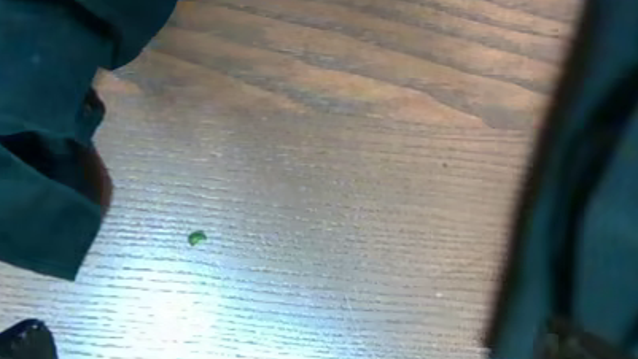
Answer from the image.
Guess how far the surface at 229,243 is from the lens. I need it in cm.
I'd estimate 23.8 cm.
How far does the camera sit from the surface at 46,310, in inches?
Depth: 8.9 in.
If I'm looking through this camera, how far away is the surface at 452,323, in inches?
I'd estimate 10.3 in.
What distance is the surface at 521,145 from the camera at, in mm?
Its depth is about 258 mm.
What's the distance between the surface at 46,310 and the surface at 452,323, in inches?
Close to 7.5 in.
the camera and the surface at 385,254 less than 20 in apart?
yes
